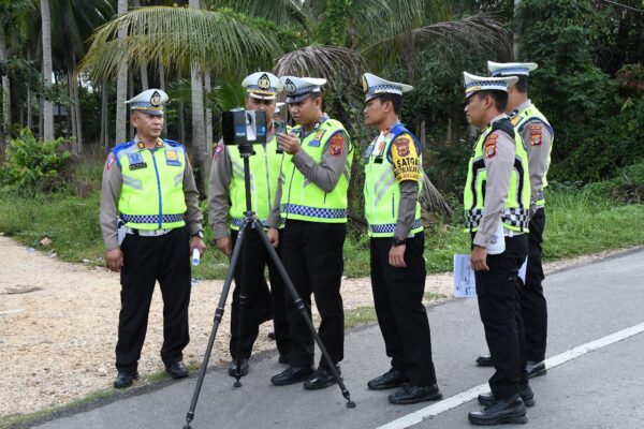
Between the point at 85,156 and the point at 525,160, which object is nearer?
the point at 525,160

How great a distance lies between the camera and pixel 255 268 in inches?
213

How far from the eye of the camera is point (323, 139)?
489 cm

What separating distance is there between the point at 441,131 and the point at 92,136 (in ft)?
91.8

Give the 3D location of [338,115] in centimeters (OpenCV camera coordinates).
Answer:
(24, -142, 1062)

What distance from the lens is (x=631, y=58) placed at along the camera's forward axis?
19750mm

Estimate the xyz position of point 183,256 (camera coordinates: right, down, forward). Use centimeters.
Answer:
(-99, 30, 529)

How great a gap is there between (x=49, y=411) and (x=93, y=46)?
7.55m

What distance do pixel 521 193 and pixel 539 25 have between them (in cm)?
1275

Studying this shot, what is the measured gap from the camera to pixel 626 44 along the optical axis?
19.8 metres

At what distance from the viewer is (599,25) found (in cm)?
1739

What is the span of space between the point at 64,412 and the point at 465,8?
603 inches

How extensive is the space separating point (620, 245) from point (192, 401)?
773cm

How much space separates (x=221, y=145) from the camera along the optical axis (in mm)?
5332

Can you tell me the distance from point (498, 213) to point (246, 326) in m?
2.12

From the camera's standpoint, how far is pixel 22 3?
10.5m

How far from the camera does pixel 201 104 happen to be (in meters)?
15.0

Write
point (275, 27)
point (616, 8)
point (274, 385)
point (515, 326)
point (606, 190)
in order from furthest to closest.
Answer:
point (616, 8)
point (606, 190)
point (275, 27)
point (274, 385)
point (515, 326)

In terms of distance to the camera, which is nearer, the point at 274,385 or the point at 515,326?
the point at 515,326

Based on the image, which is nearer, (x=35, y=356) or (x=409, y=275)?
(x=409, y=275)

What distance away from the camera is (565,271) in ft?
28.2

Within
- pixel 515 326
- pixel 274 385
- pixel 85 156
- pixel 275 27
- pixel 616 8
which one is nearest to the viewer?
pixel 515 326

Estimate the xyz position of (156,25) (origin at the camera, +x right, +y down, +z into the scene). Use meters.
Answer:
(-2.37, -2.71, 10.66)
